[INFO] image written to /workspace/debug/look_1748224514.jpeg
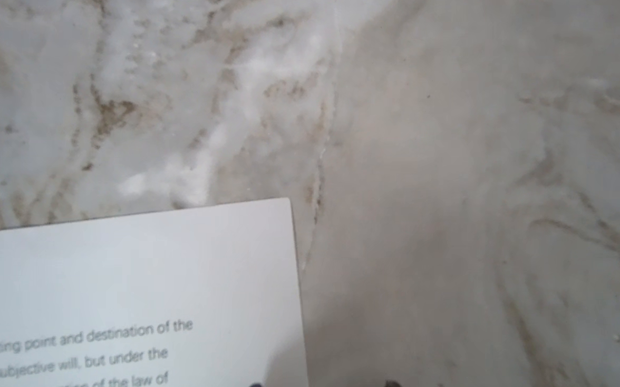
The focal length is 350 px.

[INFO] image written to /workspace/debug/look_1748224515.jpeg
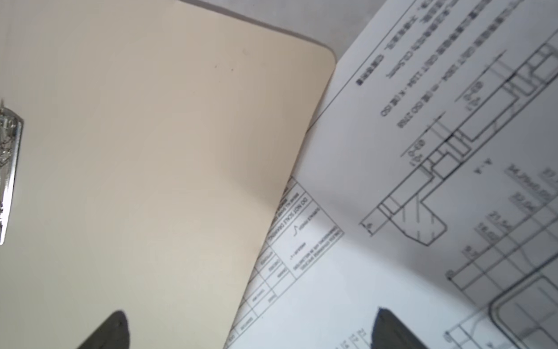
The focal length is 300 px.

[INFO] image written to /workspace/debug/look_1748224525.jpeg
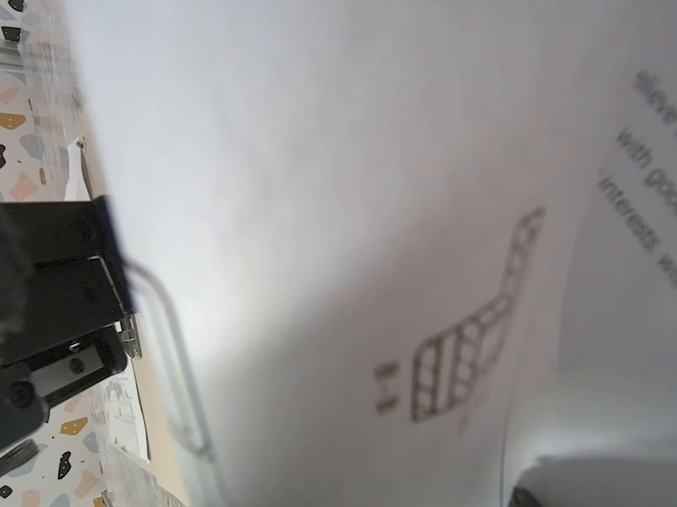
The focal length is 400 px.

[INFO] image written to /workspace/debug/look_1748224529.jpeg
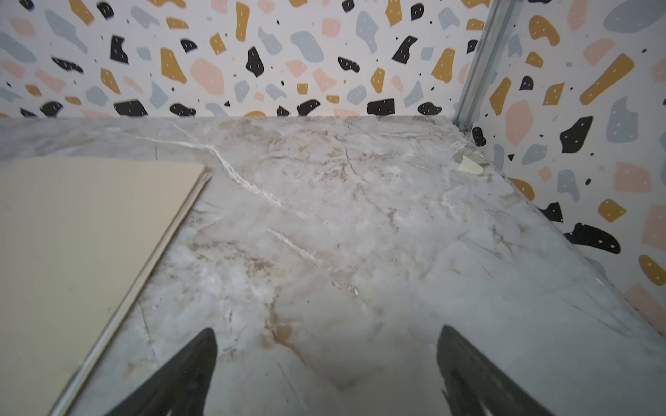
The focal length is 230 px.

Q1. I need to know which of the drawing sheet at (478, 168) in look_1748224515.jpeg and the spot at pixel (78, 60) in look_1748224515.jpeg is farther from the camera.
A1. the spot at pixel (78, 60) in look_1748224515.jpeg

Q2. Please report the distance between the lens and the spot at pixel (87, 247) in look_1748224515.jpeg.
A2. 0.188 m

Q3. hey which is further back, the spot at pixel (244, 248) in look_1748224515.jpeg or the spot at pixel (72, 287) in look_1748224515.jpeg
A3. the spot at pixel (72, 287) in look_1748224515.jpeg

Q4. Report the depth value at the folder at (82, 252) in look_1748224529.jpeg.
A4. 0.216 m

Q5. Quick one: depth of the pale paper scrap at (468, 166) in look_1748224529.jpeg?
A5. 0.330 m

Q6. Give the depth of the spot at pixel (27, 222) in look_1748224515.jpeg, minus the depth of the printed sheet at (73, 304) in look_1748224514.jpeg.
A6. 0.110 m

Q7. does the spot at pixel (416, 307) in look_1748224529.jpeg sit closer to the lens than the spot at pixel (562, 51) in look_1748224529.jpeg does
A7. yes

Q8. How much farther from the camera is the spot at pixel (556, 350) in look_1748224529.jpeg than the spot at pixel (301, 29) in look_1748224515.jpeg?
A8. 0.037 m

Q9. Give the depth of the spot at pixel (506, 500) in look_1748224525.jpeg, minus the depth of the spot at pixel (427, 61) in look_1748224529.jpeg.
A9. -0.342 m

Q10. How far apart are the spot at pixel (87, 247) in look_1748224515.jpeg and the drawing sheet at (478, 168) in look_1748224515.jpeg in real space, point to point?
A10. 0.213 m

